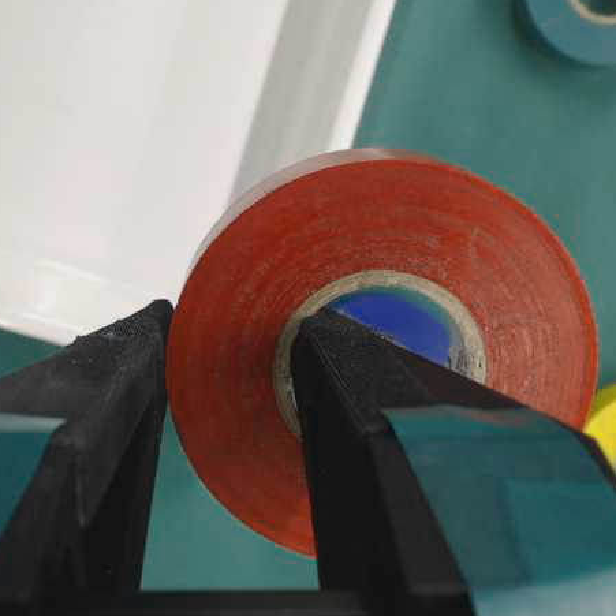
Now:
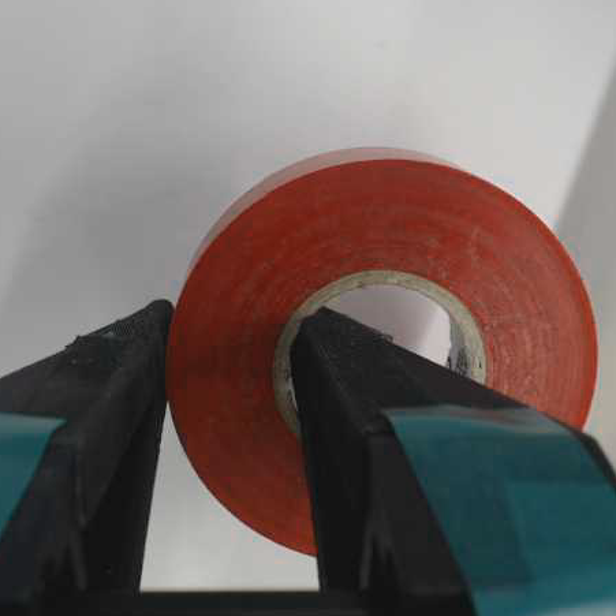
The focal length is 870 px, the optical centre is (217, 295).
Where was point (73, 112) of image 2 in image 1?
out of view
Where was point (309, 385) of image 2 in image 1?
on the gripper
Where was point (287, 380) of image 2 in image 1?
moved
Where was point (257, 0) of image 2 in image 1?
out of view
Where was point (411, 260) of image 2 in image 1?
moved
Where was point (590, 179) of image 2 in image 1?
out of view
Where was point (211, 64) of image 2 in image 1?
out of view
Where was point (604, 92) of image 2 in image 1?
out of view
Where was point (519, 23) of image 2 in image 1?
out of view
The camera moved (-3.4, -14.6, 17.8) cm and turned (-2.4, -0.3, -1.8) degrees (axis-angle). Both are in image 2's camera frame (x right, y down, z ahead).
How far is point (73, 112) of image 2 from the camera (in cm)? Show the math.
Same point in image 1: out of view, so can't triangulate
Depth by eye ≈ 18.6 cm
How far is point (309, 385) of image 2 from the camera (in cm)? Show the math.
Same point in image 1: it moves with the camera, so can't triangulate
Depth by eye ≈ 13.1 cm
